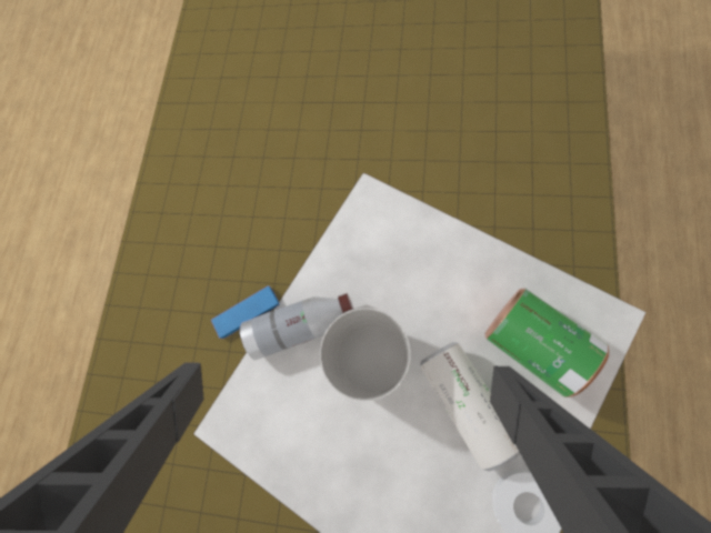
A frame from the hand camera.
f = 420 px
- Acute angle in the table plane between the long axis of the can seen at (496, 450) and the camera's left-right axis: 61°
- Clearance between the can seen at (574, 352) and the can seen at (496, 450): 1.1 inches
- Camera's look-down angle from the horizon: 72°
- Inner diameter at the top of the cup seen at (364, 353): 3.7 inches
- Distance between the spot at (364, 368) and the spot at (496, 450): 6.9 inches
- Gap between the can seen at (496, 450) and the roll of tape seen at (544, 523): 0.7 inches
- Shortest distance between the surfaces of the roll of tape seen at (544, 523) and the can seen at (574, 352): 3.5 inches
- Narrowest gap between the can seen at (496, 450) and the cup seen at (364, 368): 0.5 inches
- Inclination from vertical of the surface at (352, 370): 90°
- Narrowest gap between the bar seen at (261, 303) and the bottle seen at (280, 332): 0.3 inches
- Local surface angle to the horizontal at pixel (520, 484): 0°
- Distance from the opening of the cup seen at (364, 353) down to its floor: 3.5 inches
